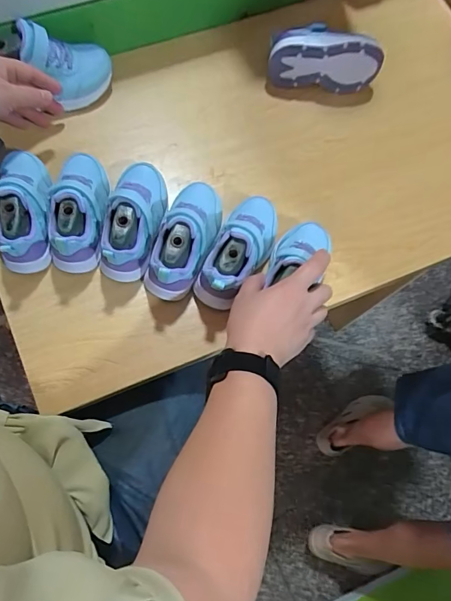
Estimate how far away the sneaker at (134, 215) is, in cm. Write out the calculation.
Edge pixels: (152, 164), (111, 279)
Actual size across the view ≈ 14.7 cm
Size in the image = √((152 - 111)² + (279 - 164)²) = 122 px
Focal length ≈ 420 px
Distance from the camera = focal length × actual size / size in the image = 420 × 14.7 / 122 = 50.6 cm
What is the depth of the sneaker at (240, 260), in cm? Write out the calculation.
Edge pixels: (267, 199), (211, 309)
Actual size across the view ≈ 15.0 cm
Size in the image = √((267 - 211)² + (309 - 199)²) = 123 px
Distance from the camera = focal length × actual size / size in the image = 420 × 15.0 / 123 = 51.2 cm
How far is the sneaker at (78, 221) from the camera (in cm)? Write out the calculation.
Edge pixels: (86, 154), (68, 272)
Actual size across the view ≈ 14.6 cm
Size in the image = √((86 - 68)² + (272 - 154)²) = 119 px
Distance from the camera = focal length × actual size / size in the image = 420 × 14.6 / 119 = 51.5 cm
